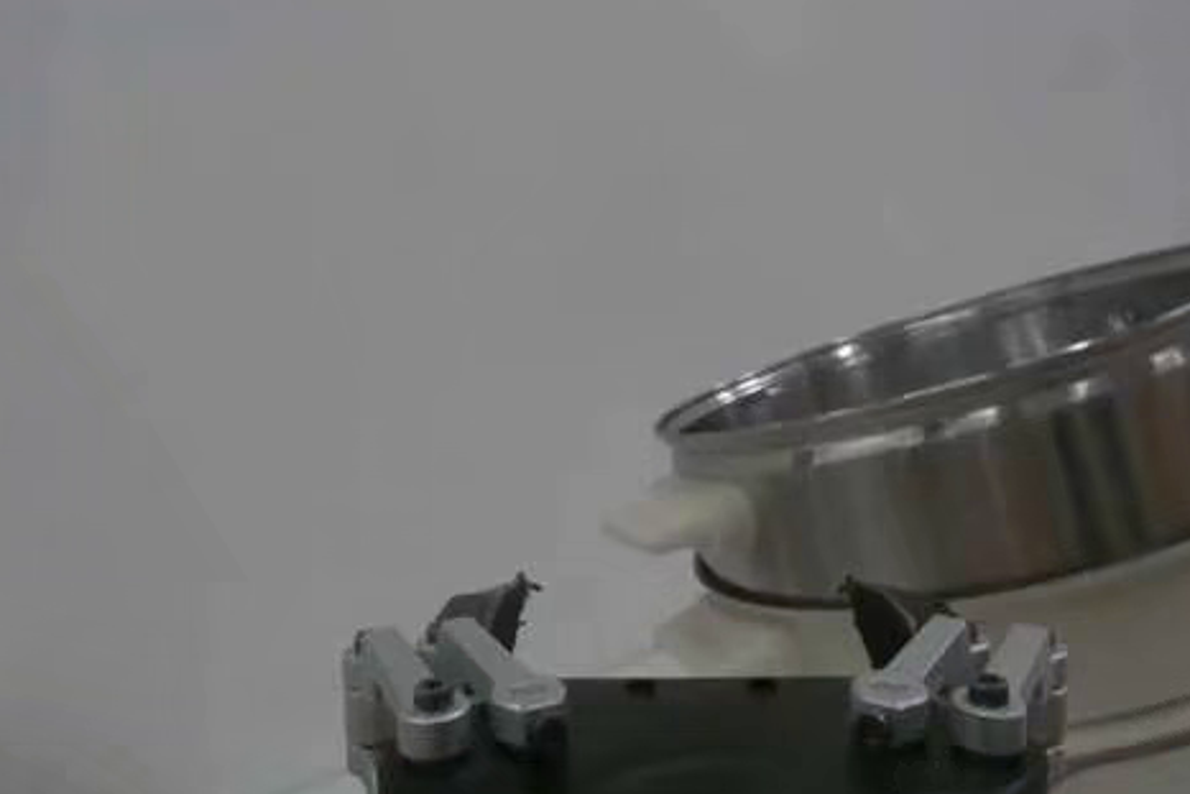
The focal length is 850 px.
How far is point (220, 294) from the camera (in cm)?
65.2
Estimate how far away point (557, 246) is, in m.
0.695
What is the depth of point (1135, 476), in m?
0.269
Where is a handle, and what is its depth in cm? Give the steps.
Location: (693, 514)
Opposite edges: (679, 478), (679, 550)
Size in pixels = 550 − 478 = 72 px
Actual size ≈ 3.2 cm
Depth = focal length × actual size ÷ size in pixels = 850 × 3.2 ÷ 72 = 37.8 cm
